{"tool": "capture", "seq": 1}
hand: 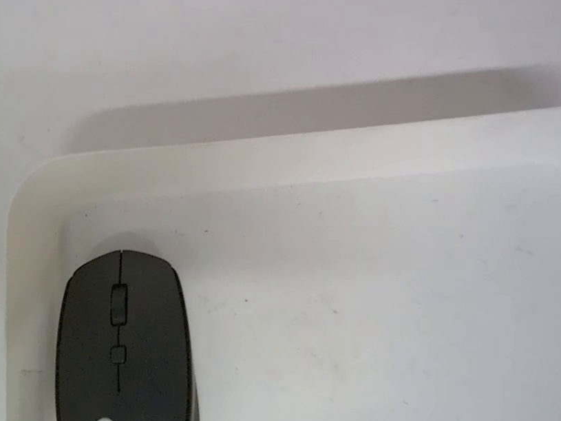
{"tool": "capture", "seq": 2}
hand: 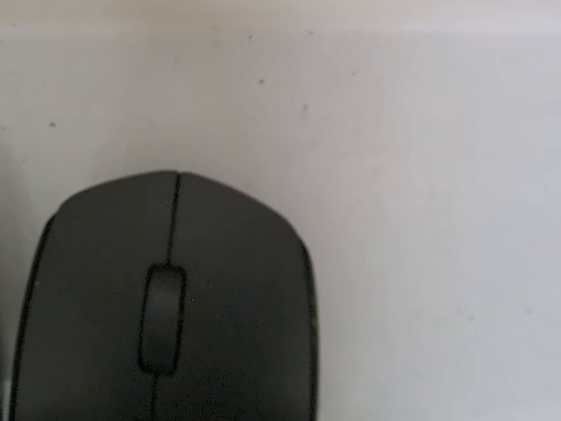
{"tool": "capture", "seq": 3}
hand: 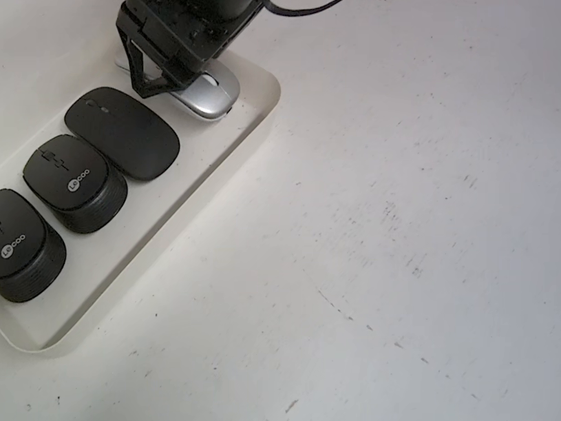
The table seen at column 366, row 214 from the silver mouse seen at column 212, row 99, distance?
14.0cm.

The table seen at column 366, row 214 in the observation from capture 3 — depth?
36.7cm.

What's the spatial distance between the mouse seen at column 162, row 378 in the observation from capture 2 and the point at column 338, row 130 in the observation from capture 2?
5.8cm.

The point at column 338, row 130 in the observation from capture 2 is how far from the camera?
10.1cm.

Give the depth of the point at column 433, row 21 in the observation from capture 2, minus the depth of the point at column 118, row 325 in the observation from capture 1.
-8.3cm.

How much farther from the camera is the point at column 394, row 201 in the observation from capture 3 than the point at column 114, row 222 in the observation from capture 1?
16.0cm.

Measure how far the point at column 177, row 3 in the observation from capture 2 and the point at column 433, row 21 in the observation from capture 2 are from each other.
5.1cm.

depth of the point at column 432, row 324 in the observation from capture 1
22.8cm.

